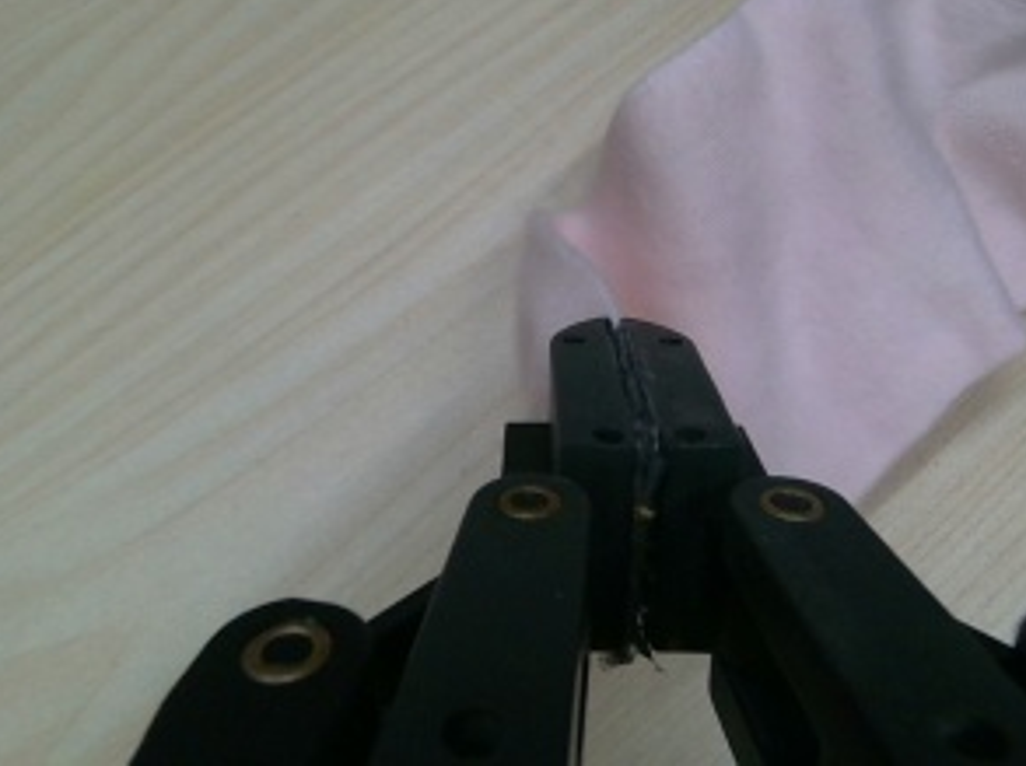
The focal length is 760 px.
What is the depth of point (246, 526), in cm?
14.5
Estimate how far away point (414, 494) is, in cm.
14.5
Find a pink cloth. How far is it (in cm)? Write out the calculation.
Location: (898, 173)
Endpoints: (736, 16), (979, 376)
Apparent size = √((979 − 736)² + (376 − 16)²) = 434 px
True size ≈ 7.0 cm
Depth = focal length × true size / apparent size = 760 × 7.0 / 434 = 12.3 cm
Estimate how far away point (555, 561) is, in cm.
6.5
